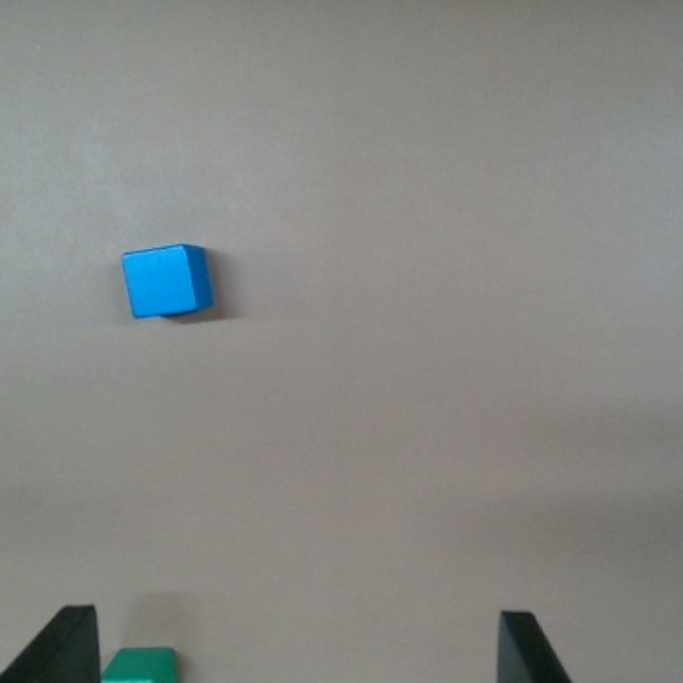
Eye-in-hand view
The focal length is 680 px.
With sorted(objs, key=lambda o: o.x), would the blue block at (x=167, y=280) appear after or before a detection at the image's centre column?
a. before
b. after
a. before
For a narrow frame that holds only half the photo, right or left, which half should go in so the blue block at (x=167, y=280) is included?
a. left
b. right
a. left
